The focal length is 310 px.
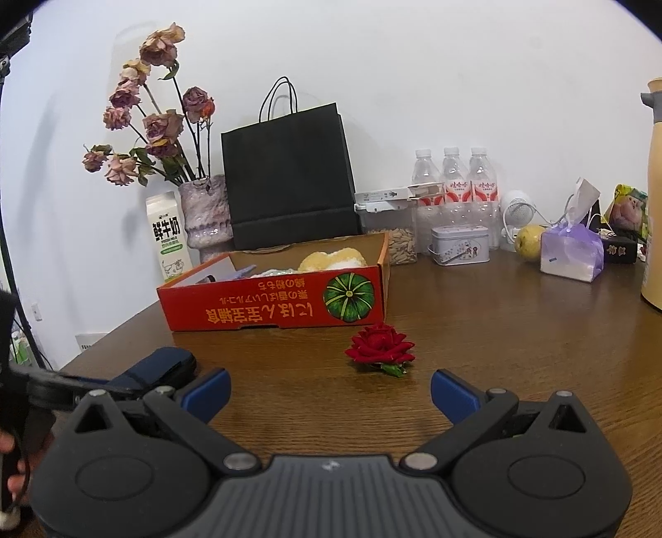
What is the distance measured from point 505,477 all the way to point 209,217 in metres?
0.654

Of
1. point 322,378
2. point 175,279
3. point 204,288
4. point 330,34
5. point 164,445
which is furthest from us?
point 330,34

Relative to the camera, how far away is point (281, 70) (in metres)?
0.565

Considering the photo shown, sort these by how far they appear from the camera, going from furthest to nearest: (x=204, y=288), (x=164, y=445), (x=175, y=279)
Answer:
(x=175, y=279), (x=204, y=288), (x=164, y=445)

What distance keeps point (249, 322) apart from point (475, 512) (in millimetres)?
377

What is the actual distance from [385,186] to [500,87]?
1.245 ft

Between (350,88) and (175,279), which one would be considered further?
(350,88)

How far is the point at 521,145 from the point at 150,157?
869 millimetres

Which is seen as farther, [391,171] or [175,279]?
[391,171]

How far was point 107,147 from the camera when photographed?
52.5 cm

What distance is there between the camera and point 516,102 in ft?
1.651

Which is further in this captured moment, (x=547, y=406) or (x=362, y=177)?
(x=362, y=177)

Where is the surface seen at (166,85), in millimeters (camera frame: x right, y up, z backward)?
(-456, 584, -601)

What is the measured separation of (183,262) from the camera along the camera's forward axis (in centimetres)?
61.6

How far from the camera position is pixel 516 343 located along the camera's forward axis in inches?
10.37

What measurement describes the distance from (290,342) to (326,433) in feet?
0.511

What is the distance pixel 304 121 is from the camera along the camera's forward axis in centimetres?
50.5

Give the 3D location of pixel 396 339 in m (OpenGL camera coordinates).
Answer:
(0.057, -0.036, -0.265)

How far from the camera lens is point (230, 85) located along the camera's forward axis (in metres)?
0.590

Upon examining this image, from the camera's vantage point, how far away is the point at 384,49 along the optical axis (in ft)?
1.685

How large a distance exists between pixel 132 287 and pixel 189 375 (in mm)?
751

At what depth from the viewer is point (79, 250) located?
0.832 m

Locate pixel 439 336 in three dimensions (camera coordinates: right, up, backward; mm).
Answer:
(112, -40, -307)
